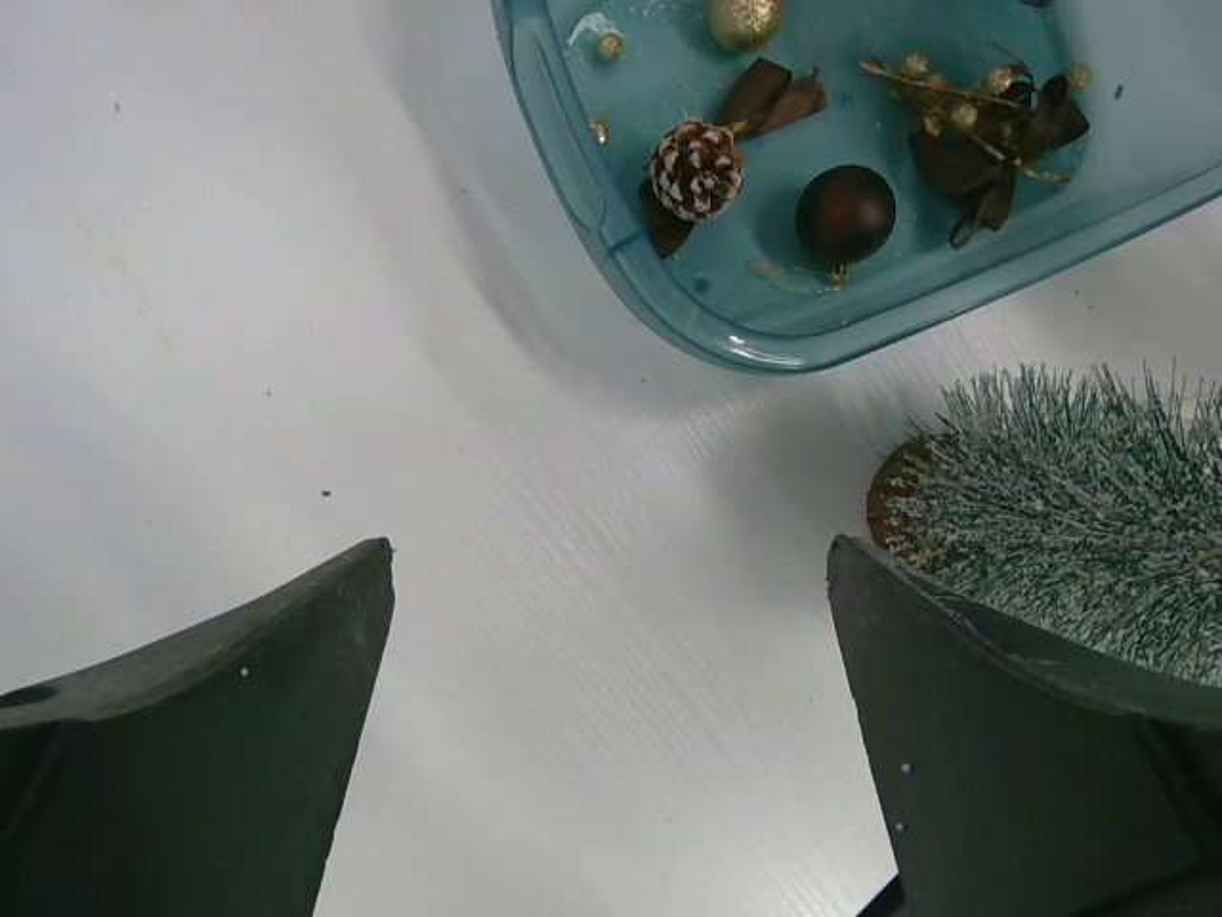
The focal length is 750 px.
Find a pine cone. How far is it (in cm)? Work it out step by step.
Location: (697, 169)
Endpoints: (695, 121), (695, 222)
Apparent span = 222 − 121 = 101 px
Real span ≈ 4.4 cm
Distance = focal length × real span / apparent span = 750 × 4.4 / 101 = 32.7 cm
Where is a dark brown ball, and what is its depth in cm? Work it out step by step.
Location: (844, 211)
Endpoints: (819, 176), (871, 254)
Apparent span = √((871 − 819)² + (254 − 176)²) = 94 px
Real span ≈ 4.5 cm
Distance = focal length × real span / apparent span = 750 × 4.5 / 94 = 35.9 cm
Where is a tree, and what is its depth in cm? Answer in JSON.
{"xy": [1089, 507], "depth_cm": 26.6}
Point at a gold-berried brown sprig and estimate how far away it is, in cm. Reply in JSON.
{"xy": [984, 115], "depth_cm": 38.0}
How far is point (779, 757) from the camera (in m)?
0.374
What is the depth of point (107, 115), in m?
0.320
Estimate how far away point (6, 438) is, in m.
0.304
